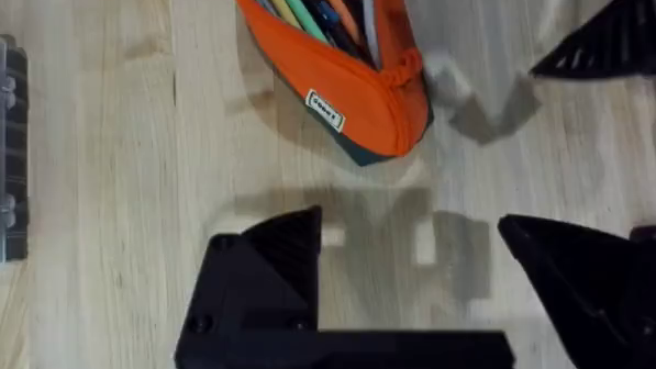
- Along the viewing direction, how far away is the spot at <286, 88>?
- That's 360mm.
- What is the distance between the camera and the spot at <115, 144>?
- About 358mm from the camera.
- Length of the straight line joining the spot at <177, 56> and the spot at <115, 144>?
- 97mm
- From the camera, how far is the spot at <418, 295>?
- I'd estimate 336mm.
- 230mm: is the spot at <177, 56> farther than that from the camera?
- yep
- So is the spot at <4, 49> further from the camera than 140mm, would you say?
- yep
